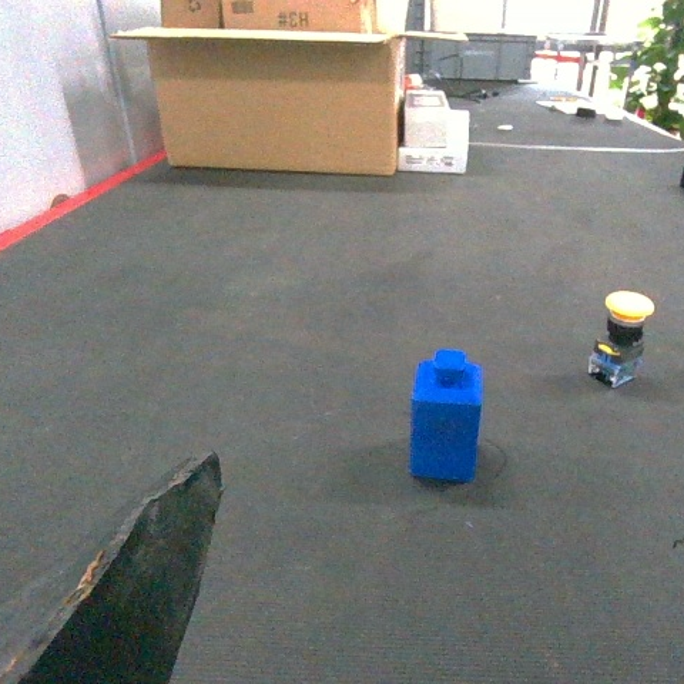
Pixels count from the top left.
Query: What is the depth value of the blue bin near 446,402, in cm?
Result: 37.2 centimeters
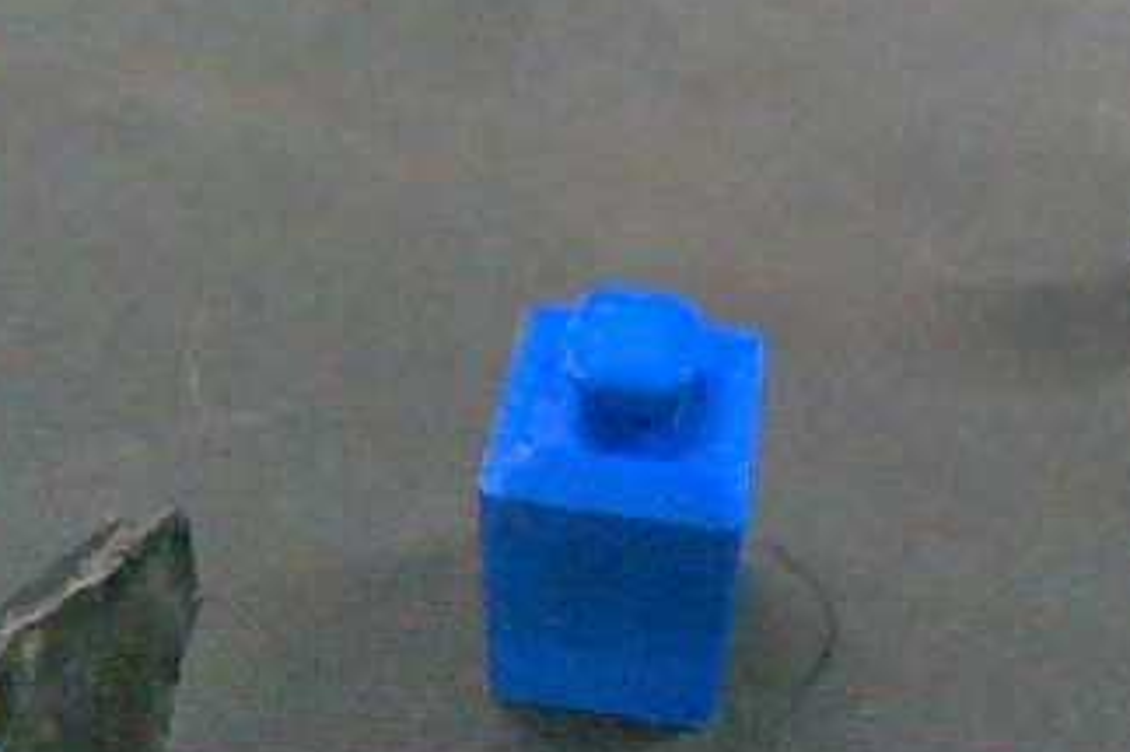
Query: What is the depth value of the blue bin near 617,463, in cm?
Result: 24.0 centimeters
